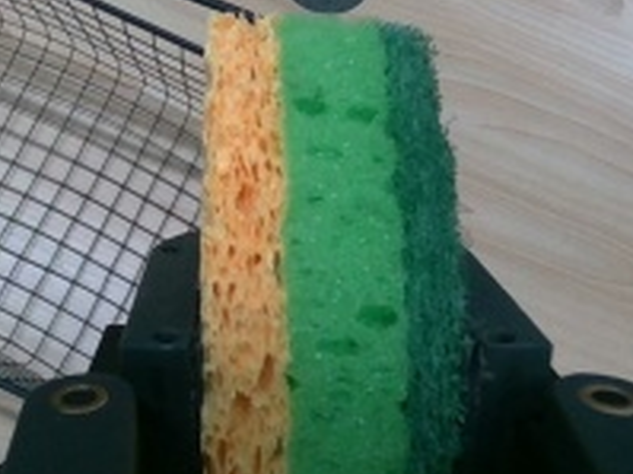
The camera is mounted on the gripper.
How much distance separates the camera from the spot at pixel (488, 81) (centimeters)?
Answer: about 37.2cm
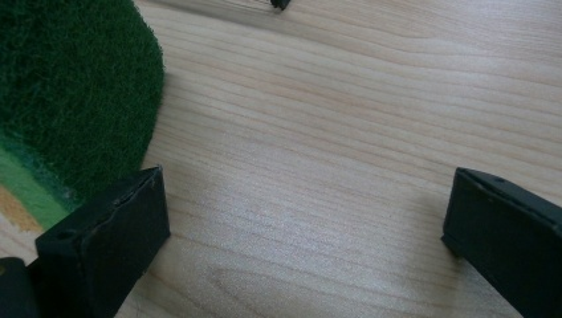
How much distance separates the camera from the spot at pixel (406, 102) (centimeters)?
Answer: about 11.9cm
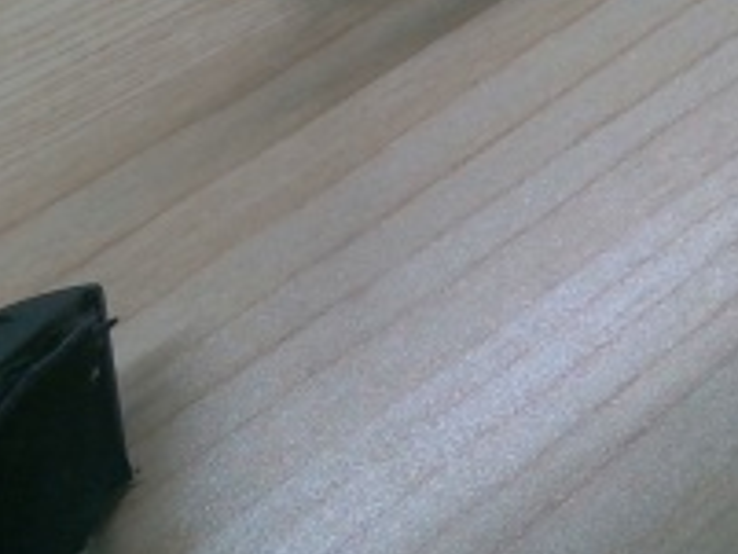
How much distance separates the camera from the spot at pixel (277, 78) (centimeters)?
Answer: about 12.3cm
